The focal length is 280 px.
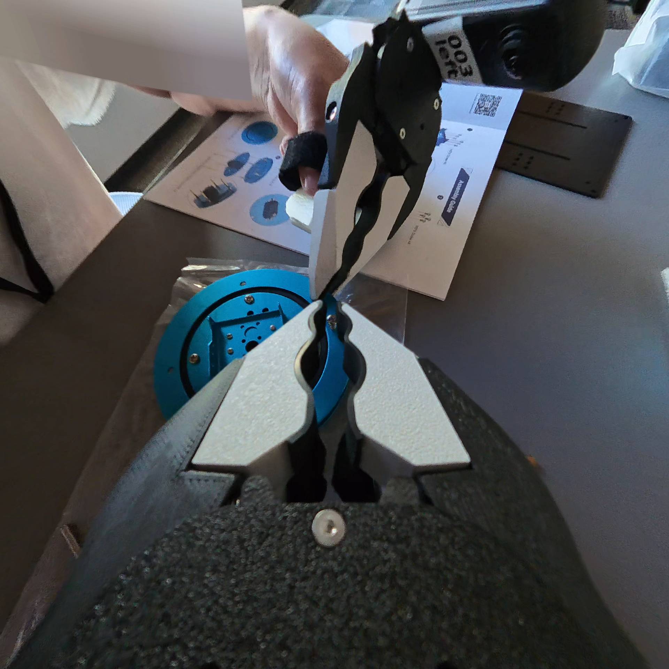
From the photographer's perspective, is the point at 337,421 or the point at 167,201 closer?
the point at 337,421

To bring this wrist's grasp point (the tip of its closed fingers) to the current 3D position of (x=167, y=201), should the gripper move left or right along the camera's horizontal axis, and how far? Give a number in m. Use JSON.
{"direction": "left", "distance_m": 0.156}

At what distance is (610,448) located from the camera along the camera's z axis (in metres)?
0.15

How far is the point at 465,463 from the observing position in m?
0.06

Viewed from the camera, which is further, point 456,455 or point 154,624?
point 456,455

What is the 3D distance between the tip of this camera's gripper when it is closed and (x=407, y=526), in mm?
115

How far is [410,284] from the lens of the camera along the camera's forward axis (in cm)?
20.8

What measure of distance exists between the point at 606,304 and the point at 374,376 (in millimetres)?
204

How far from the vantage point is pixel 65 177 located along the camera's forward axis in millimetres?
238

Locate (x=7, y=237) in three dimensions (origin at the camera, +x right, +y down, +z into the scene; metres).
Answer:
(-0.234, -0.069, 0.201)

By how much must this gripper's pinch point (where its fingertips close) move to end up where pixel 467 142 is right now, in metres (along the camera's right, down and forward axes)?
(0.128, -0.168, 0.116)

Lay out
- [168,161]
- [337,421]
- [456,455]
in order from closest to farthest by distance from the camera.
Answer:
[456,455], [337,421], [168,161]

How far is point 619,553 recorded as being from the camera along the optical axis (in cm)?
13.4

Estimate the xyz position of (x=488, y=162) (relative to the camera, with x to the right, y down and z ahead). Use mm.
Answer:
(141, -158, 257)

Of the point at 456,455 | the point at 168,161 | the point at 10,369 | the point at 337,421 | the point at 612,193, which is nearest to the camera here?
the point at 456,455

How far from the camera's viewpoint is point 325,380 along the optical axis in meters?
0.16

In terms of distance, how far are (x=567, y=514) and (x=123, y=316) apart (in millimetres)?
303

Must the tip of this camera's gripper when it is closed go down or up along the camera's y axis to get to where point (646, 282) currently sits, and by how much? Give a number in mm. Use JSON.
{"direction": "up", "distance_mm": 21}

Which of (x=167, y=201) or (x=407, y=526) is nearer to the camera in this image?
(x=407, y=526)

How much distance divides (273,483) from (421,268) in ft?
0.61

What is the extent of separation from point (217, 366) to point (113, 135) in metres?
1.86

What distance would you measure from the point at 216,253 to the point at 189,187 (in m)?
0.09

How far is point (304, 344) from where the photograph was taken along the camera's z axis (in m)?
0.10

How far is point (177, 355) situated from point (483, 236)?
0.24 metres

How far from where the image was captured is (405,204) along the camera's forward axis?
20.2cm

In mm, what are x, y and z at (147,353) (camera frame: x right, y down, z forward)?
(-130, 13, 196)

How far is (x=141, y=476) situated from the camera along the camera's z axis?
0.201ft
